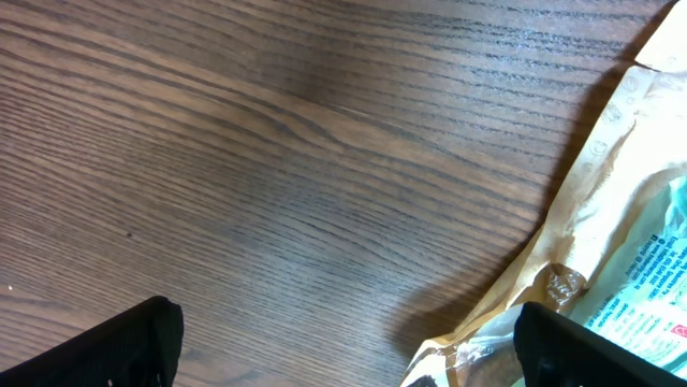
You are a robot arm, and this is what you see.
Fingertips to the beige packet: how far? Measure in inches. 4.8
